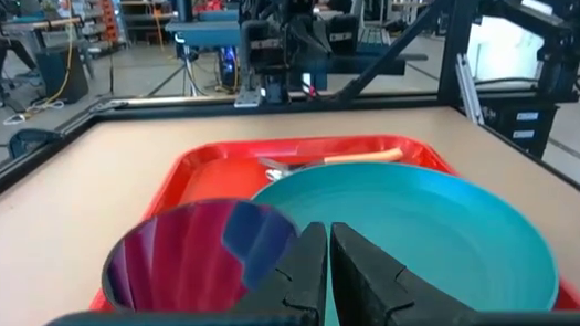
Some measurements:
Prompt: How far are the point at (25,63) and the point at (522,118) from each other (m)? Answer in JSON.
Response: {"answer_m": 5.93}

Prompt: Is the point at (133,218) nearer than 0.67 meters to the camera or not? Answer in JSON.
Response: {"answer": true}

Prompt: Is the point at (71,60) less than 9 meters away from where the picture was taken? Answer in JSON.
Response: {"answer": true}

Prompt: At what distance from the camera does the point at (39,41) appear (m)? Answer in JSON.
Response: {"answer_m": 4.82}

